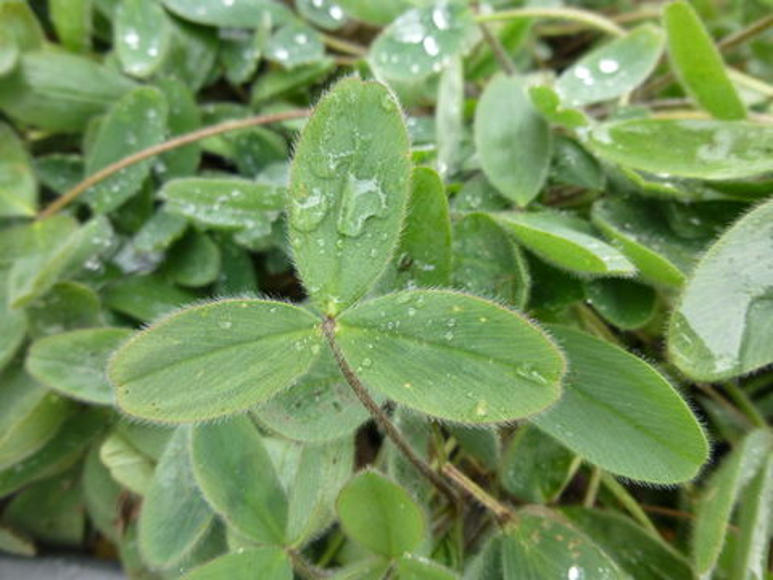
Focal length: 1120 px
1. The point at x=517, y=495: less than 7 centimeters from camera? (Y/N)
N
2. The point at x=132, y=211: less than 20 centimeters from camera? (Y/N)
Y
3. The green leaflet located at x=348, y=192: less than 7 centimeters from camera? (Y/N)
N
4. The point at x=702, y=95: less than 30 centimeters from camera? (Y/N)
Y
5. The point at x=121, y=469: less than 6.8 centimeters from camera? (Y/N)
N
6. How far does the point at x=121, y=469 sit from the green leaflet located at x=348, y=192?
~49 millimeters
